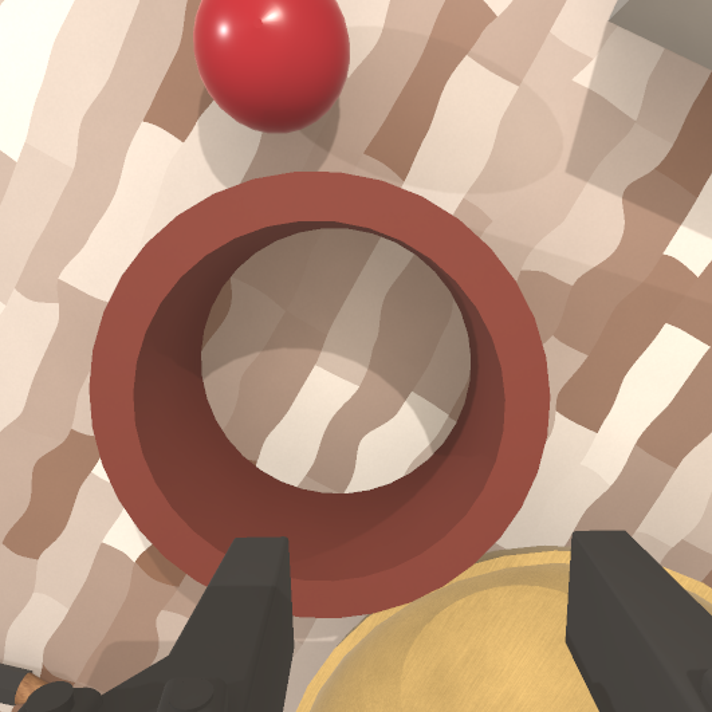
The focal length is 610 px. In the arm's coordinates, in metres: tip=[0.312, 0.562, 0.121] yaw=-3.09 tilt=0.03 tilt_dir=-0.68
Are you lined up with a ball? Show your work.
Ball: pixel (272, 59)
Going straight down, the gripper lands at: (410, 456)
Offset right in the image ≈ -0.029 m
Offset up in the image ≈ 0.098 m
Image right, in the arm's axes = (cos(yaw), sin(yaw)) = (cos(-3.09), sin(-3.09)) = (-0.999, -0.052)
Image up, in the arm's axes = (-sin(yaw), cos(yaw)) = (0.052, -0.999)
Move = offset right · image right + offset up · image up = -0.029 · (-0.999, -0.052) + 0.098 · (0.052, -0.999) = (0.034, -0.096) m
New position = tip + move = (0.312, 0.562) + (0.034, -0.096) = (0.346, 0.466) m
Length of the move = √(0.034² + (-0.096)²) = 0.102 m
Lined up (within 0.02 m)? 0.102 ≥ 0.02, so no
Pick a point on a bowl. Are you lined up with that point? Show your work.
Bowl: pixel (469, 667)
Going straight down, the gripper lands at: (410, 456)
Offset right in the image ≈ 0.019 m
Offset up in the image ≈ -0.066 m
Image right, in the arm's axes = (cos(yaw), sin(yaw)) = (cos(-3.09), sin(-3.09)) = (-0.999, -0.052)
Image up, in the arm's axes = (-sin(yaw), cos(yaw)) = (0.052, -0.999)
Move = offset right · image right + offset up · image up = 0.019 · (-0.999, -0.052) + (-0.066) · (0.052, -0.999) = (-0.022, 0.065) m
New position = tip + move = (0.312, 0.562) + (-0.022, 0.065) = (0.290, 0.627) m
Length of the move = √((-0.022)² + 0.065²) = 0.069 m
Lined up (within 0.02 m)? 0.069 ≥ 0.02, so no
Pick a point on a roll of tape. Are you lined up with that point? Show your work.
Roll of tape: pixel (228, 492)
Going straight down, the gripper lands at: (410, 456)
Offset right in the image ≈ -0.047 m
Offset up in the image ≈ -0.001 m
Image right, in the arm's axes = (cos(yaw), sin(yaw)) = (cos(-3.09), sin(-3.09)) = (-0.999, -0.052)
Image up, in the arm's axes = (-sin(yaw), cos(yaw)) = (0.052, -0.999)
Move = offset right · image right + offset up · image up = -0.047 · (-0.999, -0.052) + (-0.001) · (0.052, -0.999) = (0.047, 0.003) m
New position = tip + move = (0.312, 0.562) + (0.047, 0.003) = (0.359, 0.565) m
Length of the move = √(0.047² + 0.003²) = 0.047 m
Lined up (within 0.02 m)? 0.047 ≥ 0.02, so no
